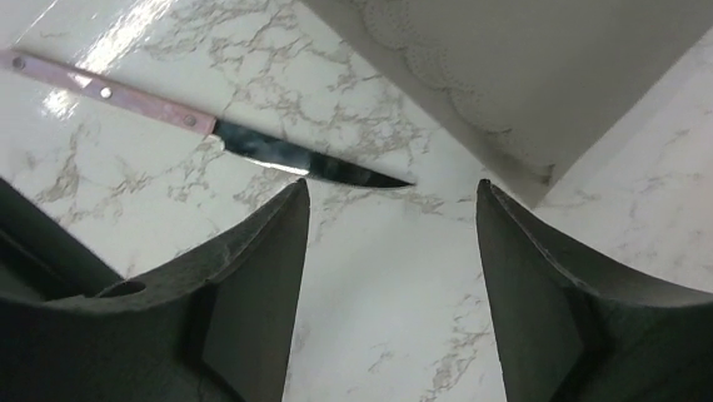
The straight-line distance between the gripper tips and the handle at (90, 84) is 211 millimetres.
